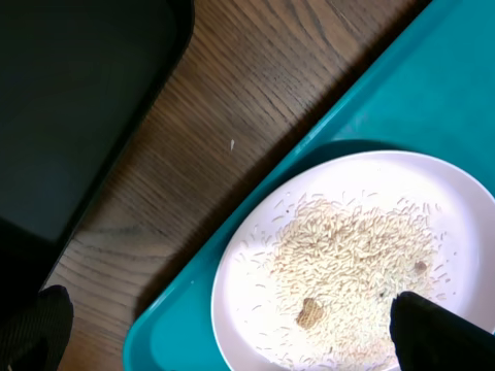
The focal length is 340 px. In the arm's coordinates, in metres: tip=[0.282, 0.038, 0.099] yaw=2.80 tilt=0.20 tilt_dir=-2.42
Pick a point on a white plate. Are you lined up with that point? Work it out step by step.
White plate: at (372, 178)
Where the gripper would land: (214, 192)
Offset right in the image ≈ 0.091 m
Offset up in the image ≈ 0.010 m
Image right, in the arm's axes = (cos(yaw), sin(yaw)) = (cos(2.80), sin(2.80)) = (-0.942, 0.335)
Image up, in the arm's axes = (-sin(yaw), cos(yaw)) = (-0.335, -0.942)
Move = offset right * image right + offset up * image up = 0.091 * (-0.942, 0.335) + 0.010 * (-0.335, -0.942) = (-0.089, 0.021) m
New position = tip + move = (0.282, 0.038) + (-0.089, 0.021) = (0.193, 0.059) m
Distance to move = sqrt((-0.089)^2 + 0.021^2) = 0.091 m
Lined up (within 0.02 m)? 0.091 >= 0.02, so no
